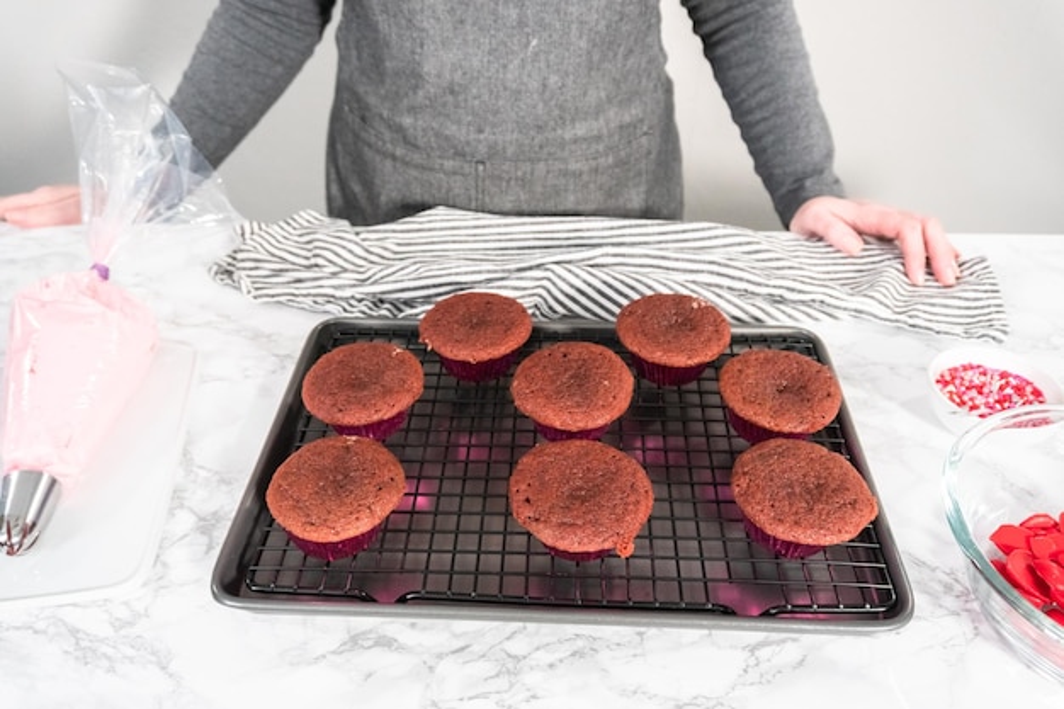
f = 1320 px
Question: the red velvet cupcake near 799,497 how wide
Use cm.
Answer: 7.4

Question: What width must the gripper clear to close on the unfrosted cupcake near 582,499? Use cm.
Answer: 7.2

Question: The clear plastic bag near 135,158 from the red velvet cupcake near 799,497, distance? Use cm.
Answer: 43.1

Question: Estimate the physical length of the bowl of sprinkles near 986,385 from the picture. Use cm.
Answer: 7.2

Question: Roughly how far is the unfrosted cupcake near 582,499 from the striped kitchen towel near 599,269 in the actual scene? Use cm.
Answer: 21.2

Question: how long the dark baking sheet pan near 509,563 in real life
Use cm.
Answer: 32.7

